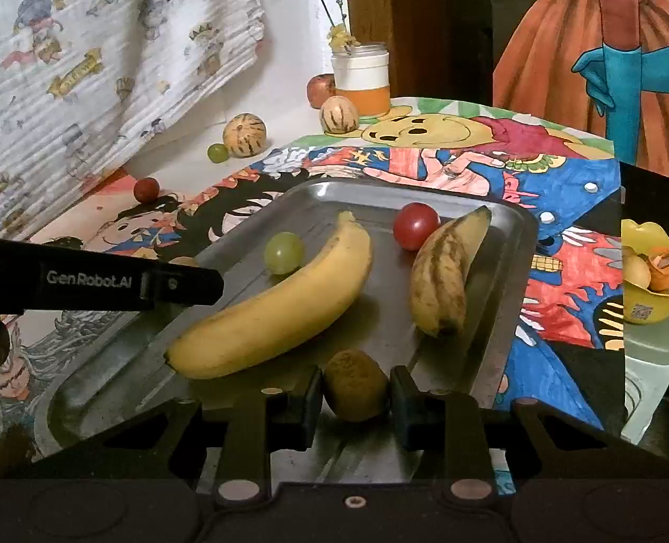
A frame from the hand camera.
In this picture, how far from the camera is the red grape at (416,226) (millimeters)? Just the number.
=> 247
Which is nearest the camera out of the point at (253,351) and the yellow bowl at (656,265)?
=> point at (253,351)
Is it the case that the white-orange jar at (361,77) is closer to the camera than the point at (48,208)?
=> Nope.
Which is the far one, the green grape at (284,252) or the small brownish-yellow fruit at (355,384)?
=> green grape
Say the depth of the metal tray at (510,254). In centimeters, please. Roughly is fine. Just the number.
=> 22
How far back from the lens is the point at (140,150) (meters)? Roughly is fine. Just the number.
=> 0.44
